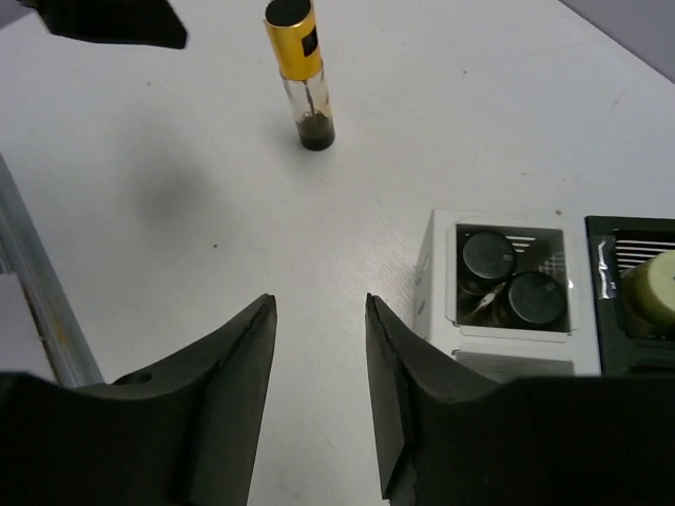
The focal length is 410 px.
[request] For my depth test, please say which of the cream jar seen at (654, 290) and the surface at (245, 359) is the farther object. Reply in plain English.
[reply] Seen from the camera, of the cream jar seen at (654, 290) and the surface at (245, 359) the further one is the cream jar seen at (654, 290).
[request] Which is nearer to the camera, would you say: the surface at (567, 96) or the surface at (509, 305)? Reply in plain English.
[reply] Between the surface at (567, 96) and the surface at (509, 305), the lens is nearest to the surface at (509, 305).
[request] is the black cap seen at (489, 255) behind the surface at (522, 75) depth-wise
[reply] no
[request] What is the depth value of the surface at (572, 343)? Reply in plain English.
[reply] From the lens, the surface at (572, 343) is about 26.3cm away.
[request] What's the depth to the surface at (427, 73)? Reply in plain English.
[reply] From the viewpoint of this photo, the surface at (427, 73) is 50.7cm away.
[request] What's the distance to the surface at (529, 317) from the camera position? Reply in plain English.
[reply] The estimated depth of the surface at (529, 317) from the camera is 26.9cm.
